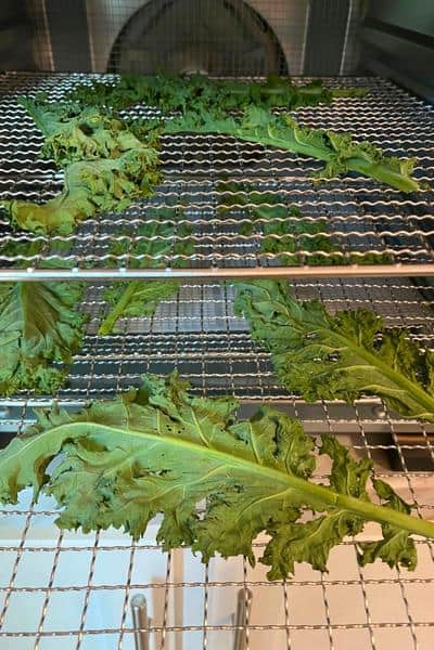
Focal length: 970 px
The camera sees the green leafy vegetable located at (206,94) at a depth of 103.6 centimetres.
Looking at the large kale leaf located at (305,145) and pixel (24,471), the camera sits closer to pixel (24,471).
Pixel (415,378) has a depth from the camera of 82.8 centimetres.
By my estimate, pixel (14,349) is 83.1 centimetres from the camera.
From the lens, pixel (30,232) is about 79.4 centimetres away.
